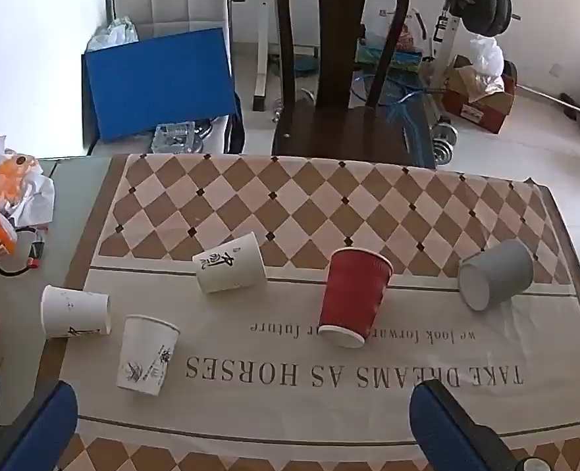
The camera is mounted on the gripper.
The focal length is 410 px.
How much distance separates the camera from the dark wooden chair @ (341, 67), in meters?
1.274m.

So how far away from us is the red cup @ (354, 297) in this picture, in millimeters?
495mm.

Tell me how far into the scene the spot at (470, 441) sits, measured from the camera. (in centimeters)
8.2cm.

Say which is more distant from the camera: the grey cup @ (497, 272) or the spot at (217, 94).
The spot at (217, 94).

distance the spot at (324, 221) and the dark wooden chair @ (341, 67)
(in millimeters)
836mm.

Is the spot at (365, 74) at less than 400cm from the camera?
Yes.

